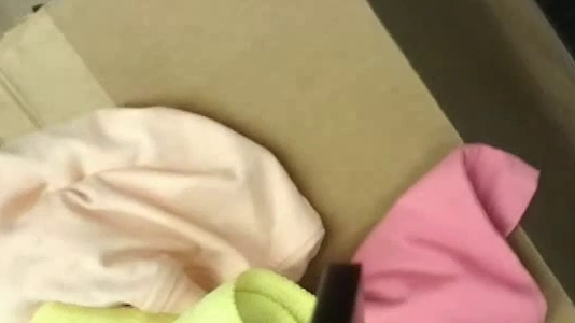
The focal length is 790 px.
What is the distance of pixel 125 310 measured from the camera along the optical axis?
37.7 centimetres

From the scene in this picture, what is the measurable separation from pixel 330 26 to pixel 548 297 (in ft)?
0.537

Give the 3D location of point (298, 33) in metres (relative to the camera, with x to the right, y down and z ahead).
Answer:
(0.006, -0.058, 0.367)

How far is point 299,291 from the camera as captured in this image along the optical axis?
0.363m

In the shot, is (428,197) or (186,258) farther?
(186,258)

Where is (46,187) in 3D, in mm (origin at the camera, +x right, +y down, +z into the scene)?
(-108, 13, 390)

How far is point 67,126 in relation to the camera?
402 mm

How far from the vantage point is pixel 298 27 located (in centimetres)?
36.6

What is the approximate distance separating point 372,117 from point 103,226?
0.129 m

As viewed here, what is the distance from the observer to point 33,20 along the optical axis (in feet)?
1.364

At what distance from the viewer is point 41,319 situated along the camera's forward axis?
37.6 centimetres

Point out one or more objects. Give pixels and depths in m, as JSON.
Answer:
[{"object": "peach cloth", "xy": [93, 212], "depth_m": 0.375}]

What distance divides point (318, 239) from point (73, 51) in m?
0.151

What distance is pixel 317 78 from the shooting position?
37.1 cm

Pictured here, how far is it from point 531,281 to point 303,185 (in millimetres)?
119

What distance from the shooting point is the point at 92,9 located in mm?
402

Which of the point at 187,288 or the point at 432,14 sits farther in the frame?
the point at 432,14

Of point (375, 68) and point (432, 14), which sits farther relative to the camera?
point (432, 14)
